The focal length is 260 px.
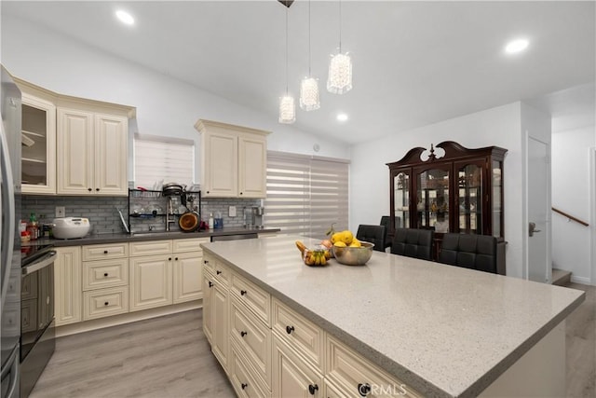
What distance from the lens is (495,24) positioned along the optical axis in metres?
2.14

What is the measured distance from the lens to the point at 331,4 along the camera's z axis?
218cm

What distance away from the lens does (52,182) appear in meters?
2.64

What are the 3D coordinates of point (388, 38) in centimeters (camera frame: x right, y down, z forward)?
(84, -149, 244)

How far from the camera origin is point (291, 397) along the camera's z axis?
1029mm

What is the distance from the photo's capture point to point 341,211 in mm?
5215

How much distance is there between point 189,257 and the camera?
3.10m

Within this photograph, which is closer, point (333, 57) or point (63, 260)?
point (333, 57)

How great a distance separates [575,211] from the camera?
4.15 metres

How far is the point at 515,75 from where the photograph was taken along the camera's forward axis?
2684mm

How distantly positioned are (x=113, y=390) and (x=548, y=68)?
452 cm

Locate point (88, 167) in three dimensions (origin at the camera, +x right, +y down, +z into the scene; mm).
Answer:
(-2271, -342, 2838)

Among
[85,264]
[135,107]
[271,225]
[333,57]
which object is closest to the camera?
[333,57]

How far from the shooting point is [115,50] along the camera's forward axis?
314 centimetres

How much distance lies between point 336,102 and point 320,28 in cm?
129

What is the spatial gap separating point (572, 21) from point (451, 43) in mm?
820

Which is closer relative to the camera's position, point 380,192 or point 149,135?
point 149,135

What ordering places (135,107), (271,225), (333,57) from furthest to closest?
(271,225), (135,107), (333,57)

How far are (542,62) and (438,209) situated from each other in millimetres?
1840

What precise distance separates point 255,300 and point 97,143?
277 cm

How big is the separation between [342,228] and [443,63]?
10.8 ft

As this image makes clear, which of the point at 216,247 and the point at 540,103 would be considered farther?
the point at 540,103

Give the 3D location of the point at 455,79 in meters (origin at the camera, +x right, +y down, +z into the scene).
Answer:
(1.72, -1.30, 2.86)
